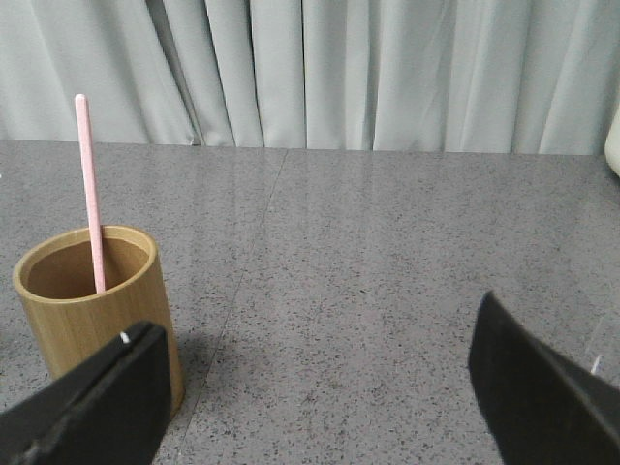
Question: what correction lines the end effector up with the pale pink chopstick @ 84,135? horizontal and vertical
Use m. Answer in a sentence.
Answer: Depth aside, aligning with the pale pink chopstick @ 84,135 needs a move of 0.152 meters left and 0.013 meters up.

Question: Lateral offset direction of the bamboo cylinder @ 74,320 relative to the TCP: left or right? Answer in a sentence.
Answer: In the photo, the bamboo cylinder @ 74,320 is found to the left of the gripper.

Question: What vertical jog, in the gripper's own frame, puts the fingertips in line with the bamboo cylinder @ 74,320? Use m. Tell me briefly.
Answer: The gripper should go 0.075 meters down.

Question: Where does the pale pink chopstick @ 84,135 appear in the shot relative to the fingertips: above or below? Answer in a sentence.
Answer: The pale pink chopstick @ 84,135 appears above the fingertips in the shot.

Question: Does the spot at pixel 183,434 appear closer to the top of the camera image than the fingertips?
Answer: No.

